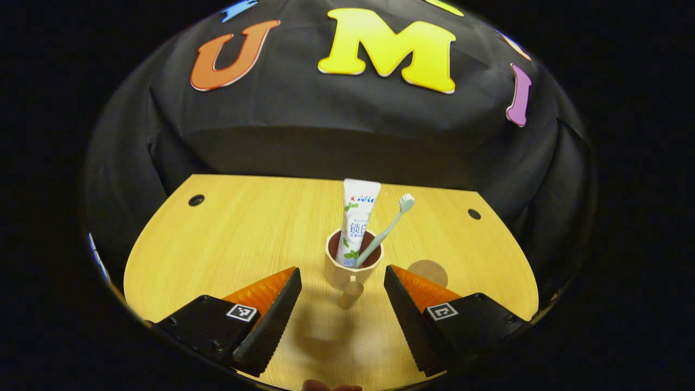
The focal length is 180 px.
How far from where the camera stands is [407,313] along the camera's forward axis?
0.083 metres

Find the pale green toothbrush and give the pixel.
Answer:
(385, 230)

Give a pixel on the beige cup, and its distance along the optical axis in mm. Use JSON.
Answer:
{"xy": [349, 274], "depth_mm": 187}

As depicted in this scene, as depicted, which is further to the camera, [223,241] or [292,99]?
[292,99]

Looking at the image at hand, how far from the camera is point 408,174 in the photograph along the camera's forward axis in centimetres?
48.5

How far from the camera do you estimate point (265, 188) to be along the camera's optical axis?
1.430ft

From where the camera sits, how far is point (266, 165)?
17.31 inches

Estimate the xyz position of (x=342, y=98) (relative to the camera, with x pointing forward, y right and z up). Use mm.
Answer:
(339, -9, 268)

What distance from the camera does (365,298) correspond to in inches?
9.20

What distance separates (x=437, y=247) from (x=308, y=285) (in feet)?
0.904

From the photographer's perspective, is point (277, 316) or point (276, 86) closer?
point (277, 316)

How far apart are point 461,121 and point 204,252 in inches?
27.95

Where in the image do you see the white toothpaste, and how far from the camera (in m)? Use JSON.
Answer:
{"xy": [357, 220], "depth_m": 0.164}

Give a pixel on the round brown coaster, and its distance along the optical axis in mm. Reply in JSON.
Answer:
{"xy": [428, 271], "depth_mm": 278}

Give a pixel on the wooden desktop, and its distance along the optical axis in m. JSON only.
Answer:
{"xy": [234, 239], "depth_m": 0.289}

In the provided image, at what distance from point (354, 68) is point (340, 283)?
0.483 m

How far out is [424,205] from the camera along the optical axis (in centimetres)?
44.8

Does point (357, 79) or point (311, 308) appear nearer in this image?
point (311, 308)

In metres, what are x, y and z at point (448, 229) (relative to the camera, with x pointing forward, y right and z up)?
(0.375, 0.257, -0.083)

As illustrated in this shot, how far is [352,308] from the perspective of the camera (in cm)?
21.8

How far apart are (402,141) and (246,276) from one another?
481mm

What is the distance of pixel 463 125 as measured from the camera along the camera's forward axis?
36.2cm
